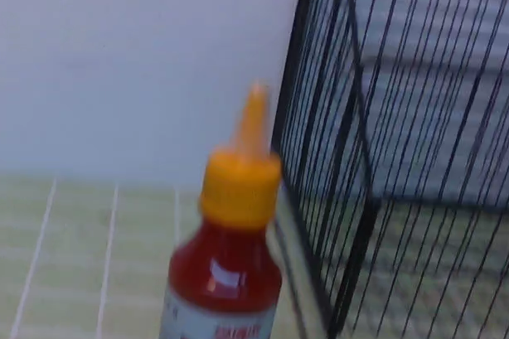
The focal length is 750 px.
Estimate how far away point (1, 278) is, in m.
0.472
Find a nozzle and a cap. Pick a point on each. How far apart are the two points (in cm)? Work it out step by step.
Nozzle: pixel (249, 138), depth: about 30.4 cm
Cap: pixel (242, 174), depth: about 29.8 cm
Offset across the image: about 1.6 cm
Depth offset = 30.4 - 29.8 = 0.6 cm
Total distance = sqrt(offset across the image^2 + depth offset^2) = sqrt(1.6^2 + 0.6^2) = 1.7 cm
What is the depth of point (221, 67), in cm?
55.1
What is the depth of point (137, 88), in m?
0.558
